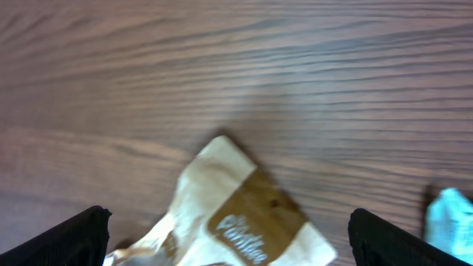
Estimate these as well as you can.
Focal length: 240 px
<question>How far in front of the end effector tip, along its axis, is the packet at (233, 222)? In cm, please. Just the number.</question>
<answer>7.4</answer>
